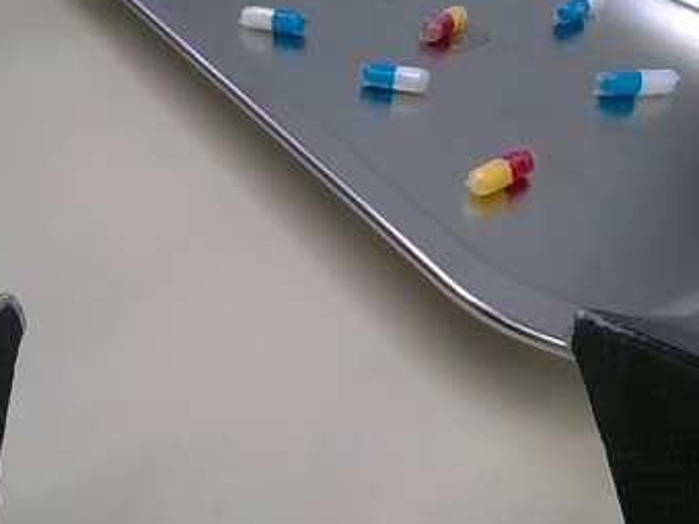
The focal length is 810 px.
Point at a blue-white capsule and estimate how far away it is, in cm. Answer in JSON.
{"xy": [615, 83], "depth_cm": 24.5}
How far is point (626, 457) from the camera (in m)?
0.090
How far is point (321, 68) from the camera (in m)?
0.271
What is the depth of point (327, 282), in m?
0.198
